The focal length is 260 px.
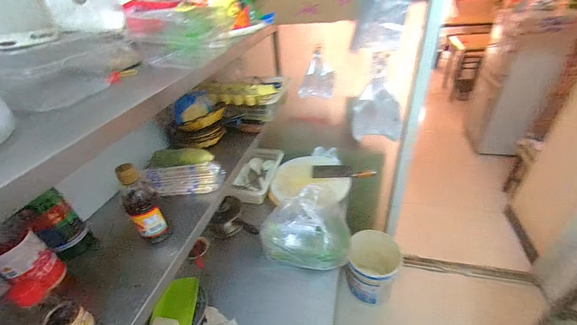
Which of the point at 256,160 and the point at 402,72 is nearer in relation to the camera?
the point at 402,72

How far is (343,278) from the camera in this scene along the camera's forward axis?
153.7 centimetres

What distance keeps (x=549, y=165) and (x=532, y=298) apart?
2.495 ft

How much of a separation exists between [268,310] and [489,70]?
2.632m

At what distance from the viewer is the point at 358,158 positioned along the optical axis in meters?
1.429

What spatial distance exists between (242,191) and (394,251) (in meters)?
0.932

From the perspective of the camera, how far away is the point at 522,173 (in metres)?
1.857

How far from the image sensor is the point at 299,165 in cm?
134.2

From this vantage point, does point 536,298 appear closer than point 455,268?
Yes

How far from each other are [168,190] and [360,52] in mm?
874

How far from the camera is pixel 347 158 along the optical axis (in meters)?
1.427

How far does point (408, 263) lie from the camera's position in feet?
6.108

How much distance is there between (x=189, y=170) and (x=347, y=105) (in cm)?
78.0

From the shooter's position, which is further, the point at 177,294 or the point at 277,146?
the point at 277,146

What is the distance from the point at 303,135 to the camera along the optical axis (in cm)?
142.6

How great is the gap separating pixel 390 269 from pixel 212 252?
0.999 metres

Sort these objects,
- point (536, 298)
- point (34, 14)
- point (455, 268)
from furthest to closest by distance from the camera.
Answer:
point (455, 268)
point (536, 298)
point (34, 14)

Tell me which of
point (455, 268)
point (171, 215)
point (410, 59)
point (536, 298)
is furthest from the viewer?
point (455, 268)

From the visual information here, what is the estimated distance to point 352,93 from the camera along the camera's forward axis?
3.821 ft

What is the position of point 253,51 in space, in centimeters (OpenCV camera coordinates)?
(-14.4, -45.5, 107.3)

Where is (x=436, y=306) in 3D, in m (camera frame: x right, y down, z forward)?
(0.917, 0.887, 1.610)

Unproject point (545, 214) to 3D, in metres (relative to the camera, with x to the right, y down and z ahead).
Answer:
(1.531, 0.308, 1.553)

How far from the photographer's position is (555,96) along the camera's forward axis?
197.1cm
